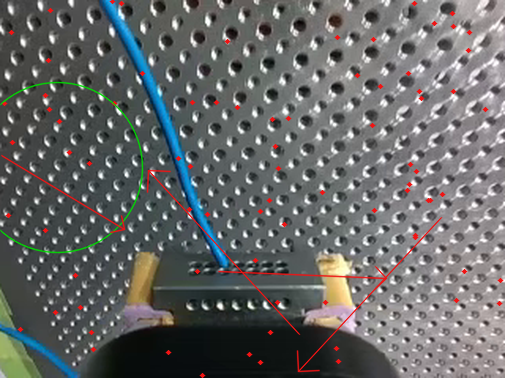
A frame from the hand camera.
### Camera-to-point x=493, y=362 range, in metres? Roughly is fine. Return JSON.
{"answer_m": 0.41}

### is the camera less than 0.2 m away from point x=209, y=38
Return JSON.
{"answer": false}

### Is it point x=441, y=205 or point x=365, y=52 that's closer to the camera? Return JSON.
{"answer": "point x=365, y=52"}

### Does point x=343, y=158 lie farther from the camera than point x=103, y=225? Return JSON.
{"answer": false}

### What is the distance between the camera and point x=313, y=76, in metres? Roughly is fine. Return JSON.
{"answer_m": 0.29}

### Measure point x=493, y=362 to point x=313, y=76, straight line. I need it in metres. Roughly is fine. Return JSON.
{"answer_m": 0.30}

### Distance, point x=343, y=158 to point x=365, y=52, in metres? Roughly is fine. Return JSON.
{"answer_m": 0.07}

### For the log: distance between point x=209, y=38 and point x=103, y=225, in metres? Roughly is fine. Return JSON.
{"answer_m": 0.17}

